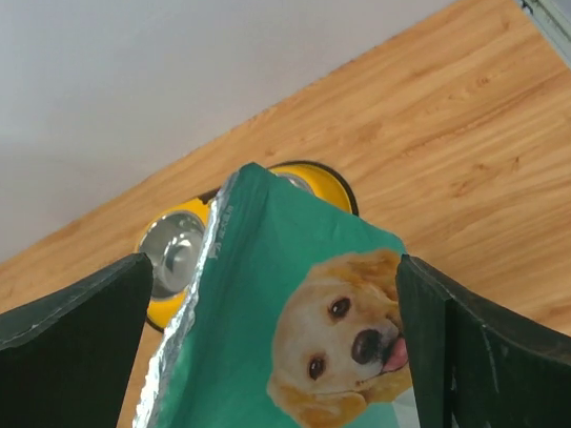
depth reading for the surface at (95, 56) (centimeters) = 59.7
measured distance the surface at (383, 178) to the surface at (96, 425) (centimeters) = 52.7
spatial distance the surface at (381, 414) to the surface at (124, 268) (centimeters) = 21.9
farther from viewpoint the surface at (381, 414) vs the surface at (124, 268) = surface at (381, 414)
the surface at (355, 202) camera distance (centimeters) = 60.2
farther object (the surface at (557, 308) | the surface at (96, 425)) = surface at (557, 308)
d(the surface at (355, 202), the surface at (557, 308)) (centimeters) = 26.0
